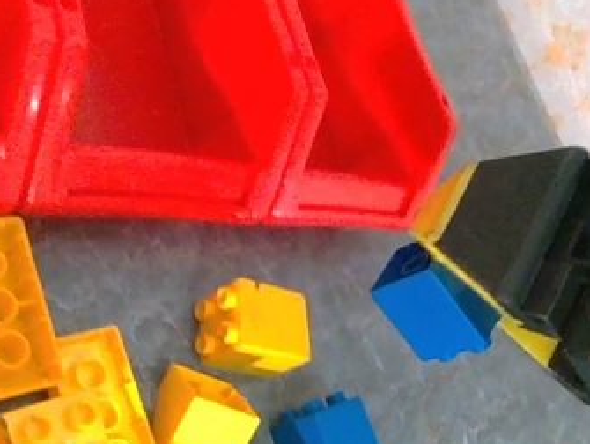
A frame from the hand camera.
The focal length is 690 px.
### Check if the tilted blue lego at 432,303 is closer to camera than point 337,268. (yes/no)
yes

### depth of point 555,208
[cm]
23.1 centimetres

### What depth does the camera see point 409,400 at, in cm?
39.2 centimetres

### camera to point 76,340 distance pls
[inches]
10.3 inches

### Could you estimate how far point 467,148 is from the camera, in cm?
57.6 centimetres

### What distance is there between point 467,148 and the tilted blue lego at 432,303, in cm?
33.4 centimetres

